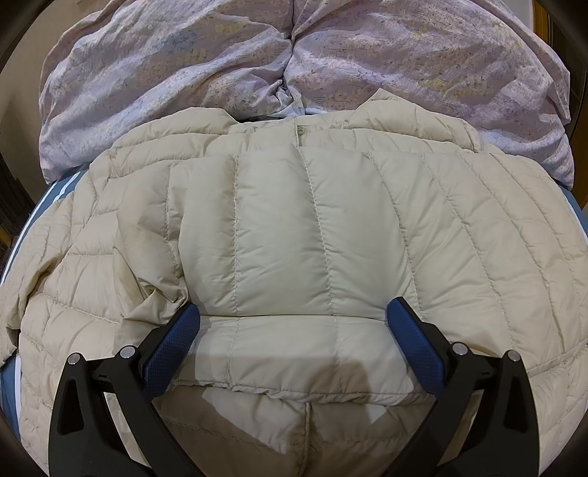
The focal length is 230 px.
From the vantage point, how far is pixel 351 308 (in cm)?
10.0

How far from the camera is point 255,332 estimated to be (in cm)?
9.2

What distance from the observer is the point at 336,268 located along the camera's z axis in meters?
0.10

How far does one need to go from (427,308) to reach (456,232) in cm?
5.0

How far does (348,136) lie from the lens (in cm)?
17.1

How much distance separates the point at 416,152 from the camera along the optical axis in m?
0.16

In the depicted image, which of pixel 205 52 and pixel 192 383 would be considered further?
pixel 205 52

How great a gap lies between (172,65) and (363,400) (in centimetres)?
37.9

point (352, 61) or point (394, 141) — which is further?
point (352, 61)

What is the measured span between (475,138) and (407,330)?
0.791ft

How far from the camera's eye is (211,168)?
0.12 meters

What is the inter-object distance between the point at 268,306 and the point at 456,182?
14.9 cm

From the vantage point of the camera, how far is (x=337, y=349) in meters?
0.08

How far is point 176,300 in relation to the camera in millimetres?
94

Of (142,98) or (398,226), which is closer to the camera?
(398,226)

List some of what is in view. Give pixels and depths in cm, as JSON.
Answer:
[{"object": "crumpled lilac duvet", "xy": [294, 66], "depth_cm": 22.8}]

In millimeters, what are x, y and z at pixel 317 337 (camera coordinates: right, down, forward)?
(10, 41, 88)

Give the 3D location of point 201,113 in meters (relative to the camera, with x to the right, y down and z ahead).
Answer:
(-0.096, -0.130, 0.197)
